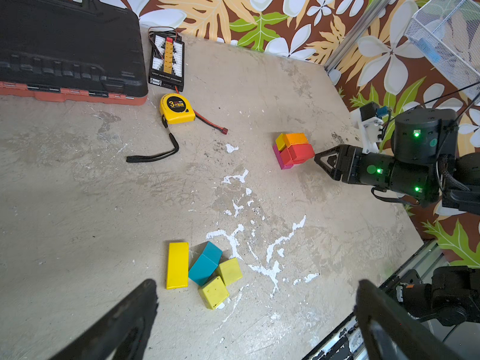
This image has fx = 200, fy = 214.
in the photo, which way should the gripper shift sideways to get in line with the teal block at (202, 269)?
left
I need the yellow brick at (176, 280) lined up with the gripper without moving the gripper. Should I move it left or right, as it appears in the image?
right
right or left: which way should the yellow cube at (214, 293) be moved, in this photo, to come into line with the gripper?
right
